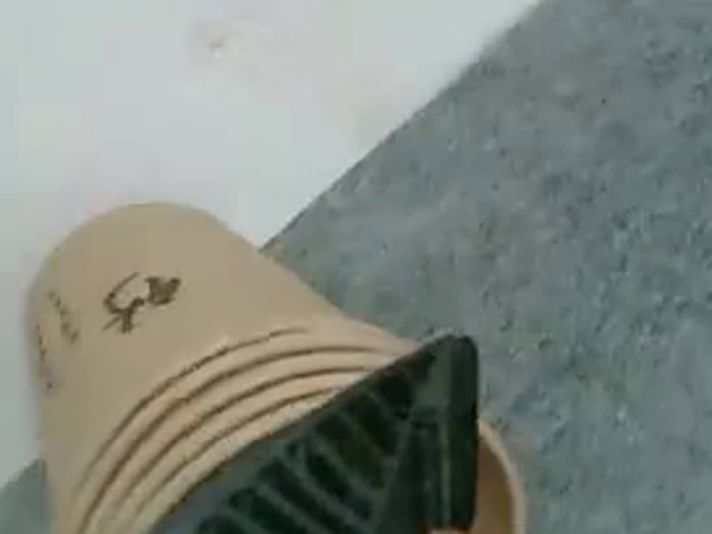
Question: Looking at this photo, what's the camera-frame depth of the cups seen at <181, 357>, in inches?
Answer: Close to 8.5 in.

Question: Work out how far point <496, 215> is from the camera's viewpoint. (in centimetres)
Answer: The depth is 29.2 cm.

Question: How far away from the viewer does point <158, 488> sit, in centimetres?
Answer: 19.5 cm, roughly.

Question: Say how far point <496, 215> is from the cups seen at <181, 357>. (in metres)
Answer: Estimated: 0.104 m.

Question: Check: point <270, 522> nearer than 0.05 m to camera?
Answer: no

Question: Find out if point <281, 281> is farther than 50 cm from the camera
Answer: no

